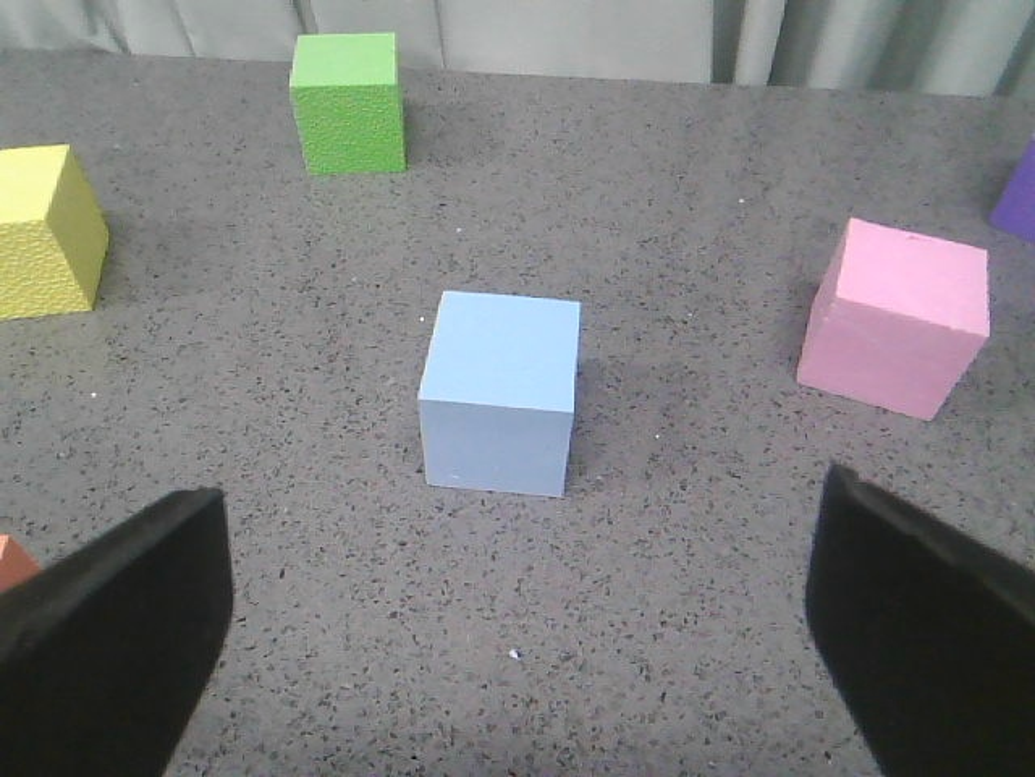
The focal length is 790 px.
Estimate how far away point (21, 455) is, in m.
0.353
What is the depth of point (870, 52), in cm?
58.7
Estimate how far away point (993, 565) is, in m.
0.074
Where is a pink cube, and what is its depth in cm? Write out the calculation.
Location: (899, 308)
Endpoints: (879, 405), (922, 234)
Size in pixels = √((922 − 879)² + (405 − 234)²) = 176 px
Real size ≈ 8.2 cm
Distance from the camera = focal length × real size ÷ size in pixels = 790 × 8.2 ÷ 176 = 36.8 cm
